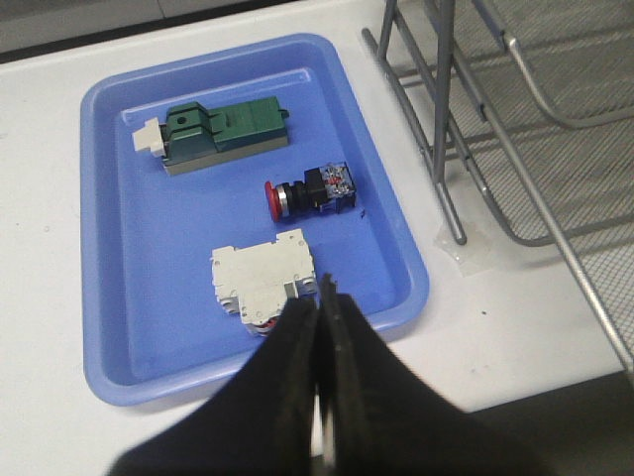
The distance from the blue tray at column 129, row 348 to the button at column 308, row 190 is 7 inches.
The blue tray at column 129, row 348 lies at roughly 15 inches from the camera.
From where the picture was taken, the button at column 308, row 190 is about 16 inches away.
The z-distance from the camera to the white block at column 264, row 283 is 15 inches.
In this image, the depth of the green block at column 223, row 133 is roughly 18 inches.
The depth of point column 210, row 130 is 18 inches.
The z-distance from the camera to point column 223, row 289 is 15 inches.
